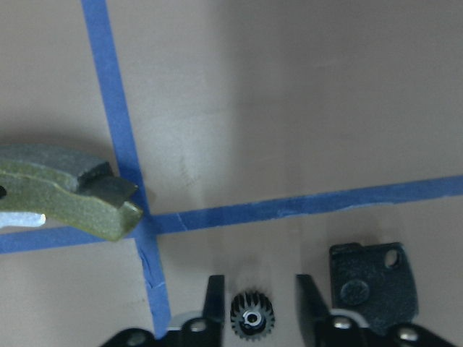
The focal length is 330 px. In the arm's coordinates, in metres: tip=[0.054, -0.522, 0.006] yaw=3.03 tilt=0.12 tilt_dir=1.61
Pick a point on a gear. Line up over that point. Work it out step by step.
Gear: pixel (251, 312)
Going straight down, the gripper lands at: (257, 284)
Offset right in the image ≈ -0.004 m
Offset up in the image ≈ -0.011 m
Image right, in the arm's axes = (cos(yaw), sin(yaw)) = (cos(3.03), sin(3.03)) = (-0.994, 0.111)
Image up, in the arm's axes = (-sin(yaw), cos(yaw)) = (-0.111, -0.994)
Move = offset right × image right + offset up × image up = -0.004 × (-0.994, 0.111) + (-0.011) × (-0.111, -0.994) = (0.005, 0.010) m
New position = tip + move = (0.054, -0.522) + (0.005, 0.010) = (0.059, -0.512) m
Distance to move = √(0.005² + 0.010²) = 0.011 m
Lined up before moving (within 0.02 m)? 0.011 < 0.02, so yes
